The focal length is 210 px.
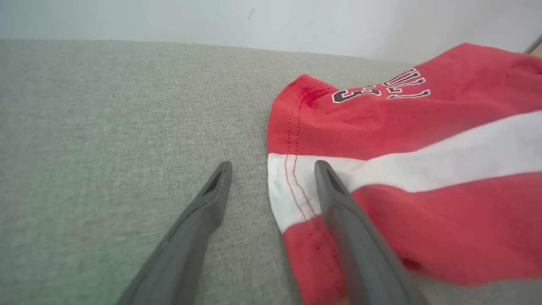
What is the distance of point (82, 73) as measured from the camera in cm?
13.0

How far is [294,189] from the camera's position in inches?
4.00

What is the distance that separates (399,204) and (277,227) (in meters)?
0.052

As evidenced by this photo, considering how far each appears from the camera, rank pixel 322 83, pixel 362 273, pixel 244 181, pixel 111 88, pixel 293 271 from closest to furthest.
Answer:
pixel 362 273 < pixel 293 271 < pixel 244 181 < pixel 111 88 < pixel 322 83

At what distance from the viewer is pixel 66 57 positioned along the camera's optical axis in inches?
5.55

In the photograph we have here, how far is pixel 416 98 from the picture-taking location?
0.120 m

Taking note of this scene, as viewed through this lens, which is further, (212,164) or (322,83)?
(322,83)

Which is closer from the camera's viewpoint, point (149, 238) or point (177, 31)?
point (149, 238)

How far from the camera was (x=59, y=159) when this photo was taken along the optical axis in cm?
8.6

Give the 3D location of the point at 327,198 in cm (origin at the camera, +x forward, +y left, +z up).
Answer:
(8.3, -2.3, -1.5)

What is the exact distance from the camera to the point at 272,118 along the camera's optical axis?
129 mm

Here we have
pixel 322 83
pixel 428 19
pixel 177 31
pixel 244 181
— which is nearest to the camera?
pixel 244 181

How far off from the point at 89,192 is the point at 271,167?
81 millimetres

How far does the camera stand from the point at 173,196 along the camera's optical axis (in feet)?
0.290

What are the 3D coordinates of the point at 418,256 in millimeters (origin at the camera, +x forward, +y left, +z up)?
(73, -54, -34)

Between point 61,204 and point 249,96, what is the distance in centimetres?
11.8

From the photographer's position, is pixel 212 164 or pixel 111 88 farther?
pixel 111 88

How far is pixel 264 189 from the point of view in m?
0.103

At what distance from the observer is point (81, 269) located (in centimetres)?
6.5

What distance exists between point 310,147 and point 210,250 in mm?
74

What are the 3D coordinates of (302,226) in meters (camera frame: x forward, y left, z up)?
(0.090, -0.014, -0.028)

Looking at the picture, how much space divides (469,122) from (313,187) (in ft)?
0.302

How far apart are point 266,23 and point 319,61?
0.186m
